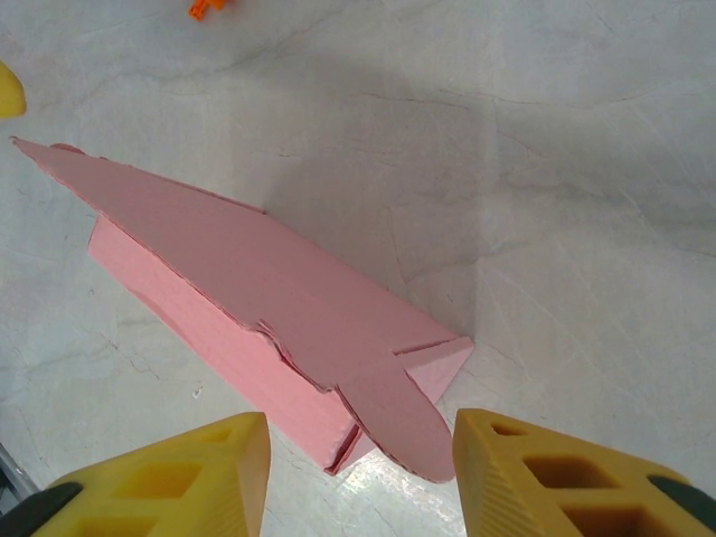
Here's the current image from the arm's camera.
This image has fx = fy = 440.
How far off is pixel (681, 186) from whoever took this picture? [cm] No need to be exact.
18 cm
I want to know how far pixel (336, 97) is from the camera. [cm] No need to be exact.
26 cm
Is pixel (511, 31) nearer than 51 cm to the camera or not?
Yes
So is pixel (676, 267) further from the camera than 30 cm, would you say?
No
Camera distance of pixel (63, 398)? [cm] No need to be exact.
36 cm
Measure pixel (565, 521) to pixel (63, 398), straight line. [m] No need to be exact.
0.41 m
